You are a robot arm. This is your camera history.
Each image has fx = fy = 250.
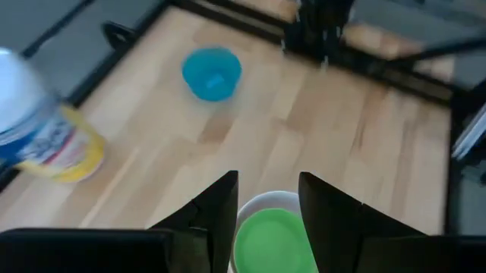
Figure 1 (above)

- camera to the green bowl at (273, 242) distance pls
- 14.7 inches
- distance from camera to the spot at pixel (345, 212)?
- 2.7 inches
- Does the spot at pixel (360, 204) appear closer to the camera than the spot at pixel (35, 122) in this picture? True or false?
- true
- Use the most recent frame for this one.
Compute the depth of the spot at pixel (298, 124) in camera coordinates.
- 19.9 inches
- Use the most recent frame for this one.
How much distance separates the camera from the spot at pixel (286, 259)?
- 14.4 inches
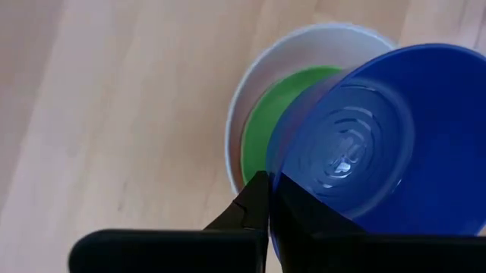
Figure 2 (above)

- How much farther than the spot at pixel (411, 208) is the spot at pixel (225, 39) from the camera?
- 2.7 inches
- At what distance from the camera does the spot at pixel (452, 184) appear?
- 5.1 inches
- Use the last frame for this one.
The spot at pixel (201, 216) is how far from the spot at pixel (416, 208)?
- 6.0 inches
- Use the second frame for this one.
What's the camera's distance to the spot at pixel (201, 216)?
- 8.1 inches
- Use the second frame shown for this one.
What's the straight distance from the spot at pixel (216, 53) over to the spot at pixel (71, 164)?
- 5.6 inches
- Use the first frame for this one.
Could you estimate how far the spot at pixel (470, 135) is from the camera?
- 19.3 inches
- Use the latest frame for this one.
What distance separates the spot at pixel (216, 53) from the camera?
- 8.1 inches
